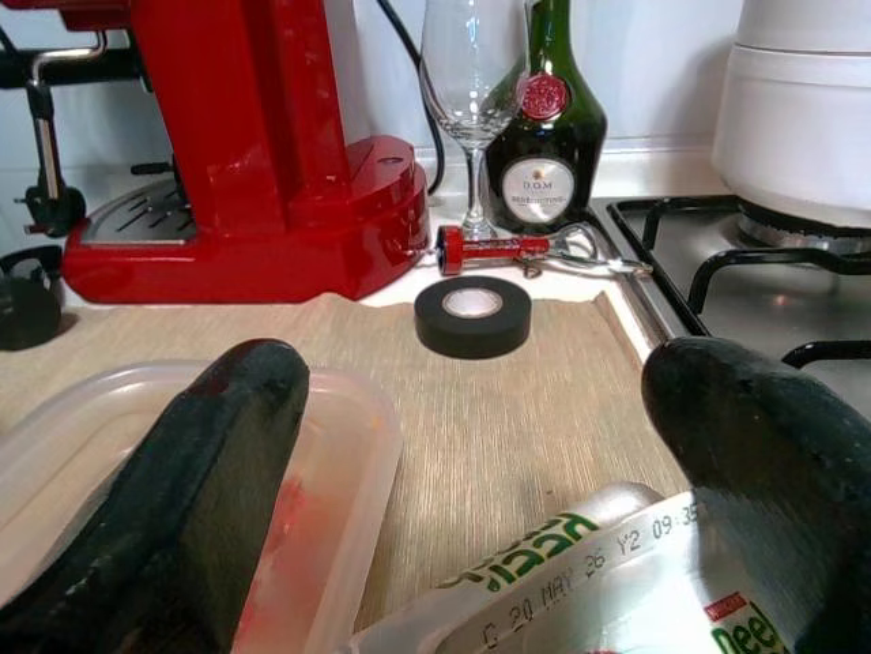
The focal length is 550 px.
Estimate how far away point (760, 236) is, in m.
0.39
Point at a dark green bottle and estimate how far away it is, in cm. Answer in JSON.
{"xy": [542, 162], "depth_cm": 41.0}
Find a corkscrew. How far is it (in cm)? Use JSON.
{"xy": [569, 245], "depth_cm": 42.0}
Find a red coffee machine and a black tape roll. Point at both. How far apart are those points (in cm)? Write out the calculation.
Red coffee machine: at (276, 211), depth ≈ 35.0 cm
Black tape roll: at (467, 316), depth ≈ 32.8 cm
Difference in the image plane ≈ 13.8 cm
Depth difference = 35.0 − 32.8 = 2.2 cm
Total distance = √(difference in the image plane² + depth difference²) = √(13.8² + 2.2²) = 14.0 cm
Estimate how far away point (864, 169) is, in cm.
30.2
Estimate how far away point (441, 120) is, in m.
0.40
